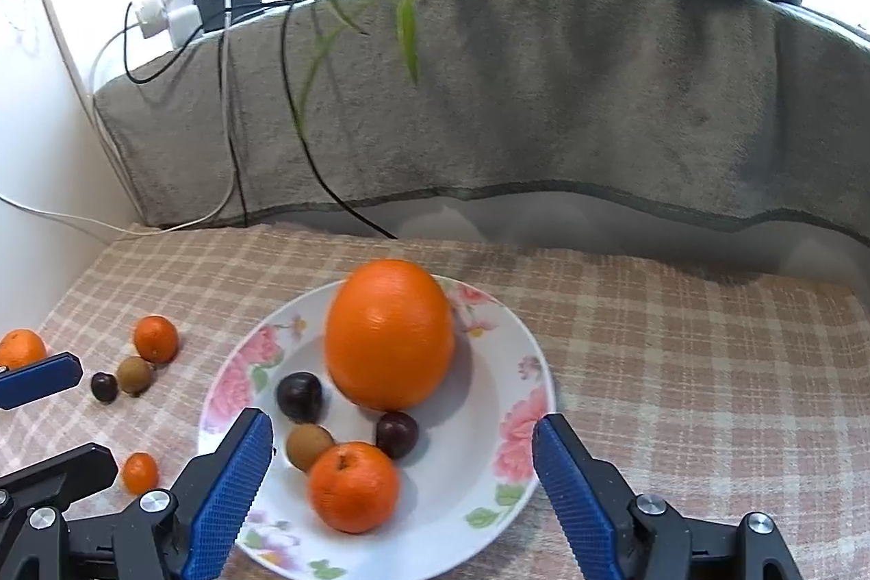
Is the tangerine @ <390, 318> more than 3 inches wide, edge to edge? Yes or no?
no

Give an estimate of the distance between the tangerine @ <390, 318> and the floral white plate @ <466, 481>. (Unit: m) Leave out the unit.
0.081

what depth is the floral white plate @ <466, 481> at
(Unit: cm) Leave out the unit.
17.4

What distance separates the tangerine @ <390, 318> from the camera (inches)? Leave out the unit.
7.3

